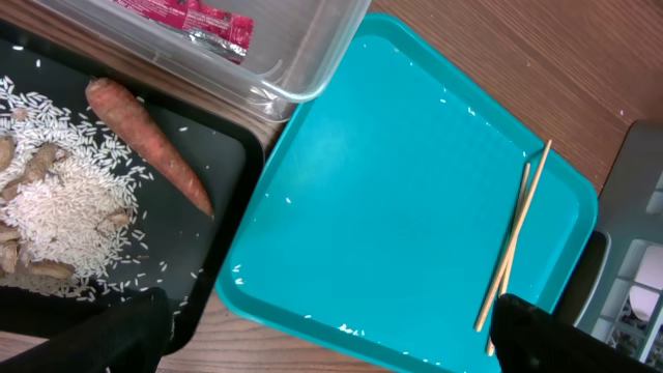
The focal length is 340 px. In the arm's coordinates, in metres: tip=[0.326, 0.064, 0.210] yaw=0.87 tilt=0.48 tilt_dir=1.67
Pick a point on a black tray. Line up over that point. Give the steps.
Black tray: pixel (190, 238)
Where the gripper would land: (250, 199)
Error right in the picture ≈ -0.050 m
Error up in the picture ≈ -0.033 m
Picture right, in the arm's axes = (cos(yaw), sin(yaw)) = (cos(0.87), sin(0.87)) = (0.645, 0.764)
Picture up, in the arm's axes = (-sin(yaw), cos(yaw)) = (-0.764, 0.645)
Move = error right × picture right + error up × picture up = -0.050 × (0.645, 0.764) + (-0.033) × (-0.764, 0.645) = (-0.007, -0.059) m
Target = tip + move = (0.326, 0.064) + (-0.007, -0.059) = (0.319, 0.005) m
Distance to move = √((-0.007)² + (-0.059)²) = 0.059 m
Lined up already (within 0.02 m)? 0.059 ≥ 0.02, so no
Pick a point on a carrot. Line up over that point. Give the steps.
Carrot: pixel (118, 109)
Where the gripper would land: (250, 199)
Error right in the picture ≈ -0.091 m
Error up in the picture ≈ 0.069 m
Picture right, in the arm's axes = (cos(yaw), sin(yaw)) = (cos(0.87), sin(0.87)) = (0.645, 0.764)
Picture up, in the arm's axes = (-sin(yaw), cos(yaw)) = (-0.764, 0.645)
Move = error right × picture right + error up × picture up = -0.091 × (0.645, 0.764) + 0.069 × (-0.764, 0.645) = (-0.111, -0.025) m
Target = tip + move = (0.326, 0.064) + (-0.111, -0.025) = (0.215, 0.039) m
Distance to move = √((-0.111)² + (-0.025)²) = 0.114 m
Lined up already (within 0.02 m)? 0.114 ≥ 0.02, so no
